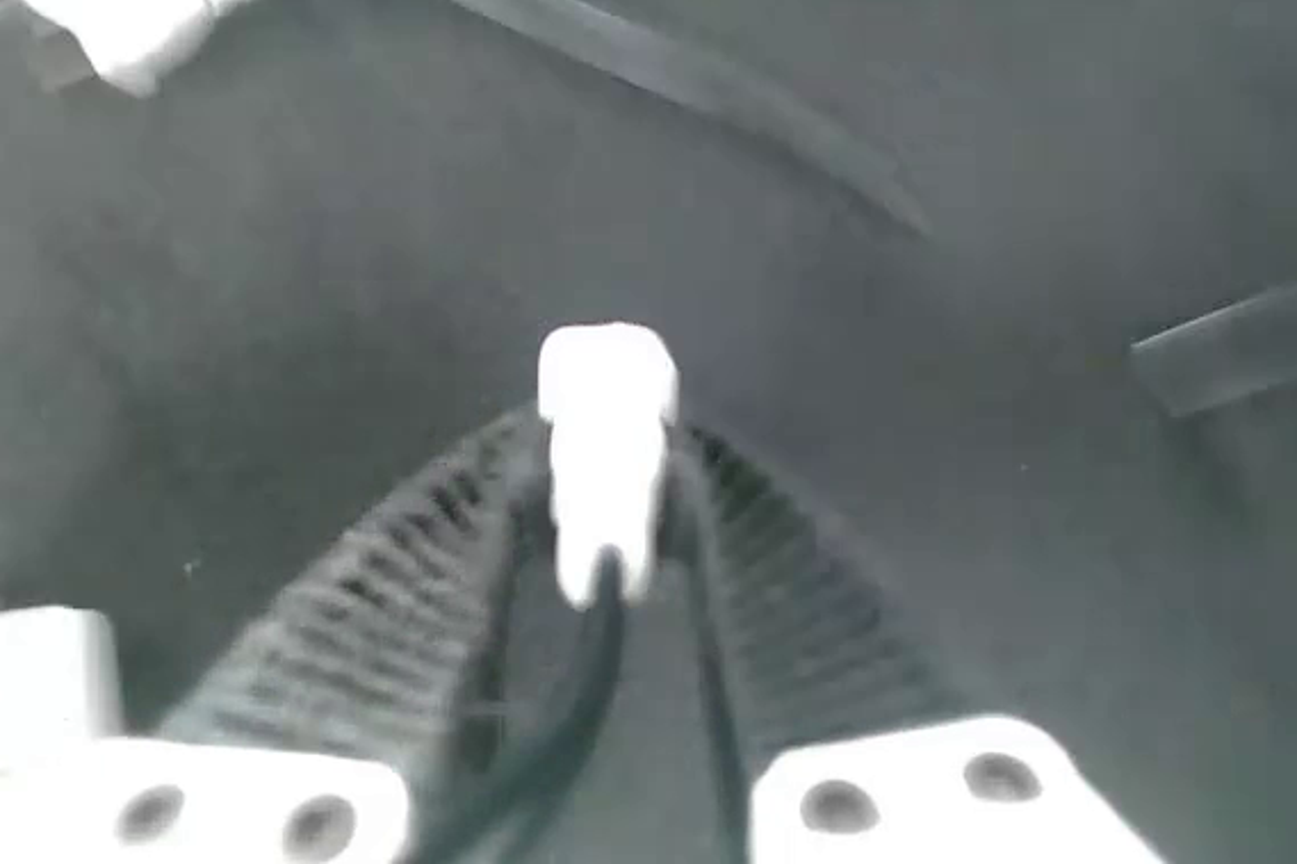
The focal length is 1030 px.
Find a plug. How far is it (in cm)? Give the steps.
Location: (605, 466)
Opposite edges: (548, 465), (666, 465)
Span in pixels = 666 − 548 = 118 px
Real span ≈ 1.4 cm
Depth = focal length × real span / span in pixels = 1030 × 1.4 / 118 = 12.2 cm
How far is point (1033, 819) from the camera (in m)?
0.072
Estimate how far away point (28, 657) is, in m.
0.172
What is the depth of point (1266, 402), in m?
0.198
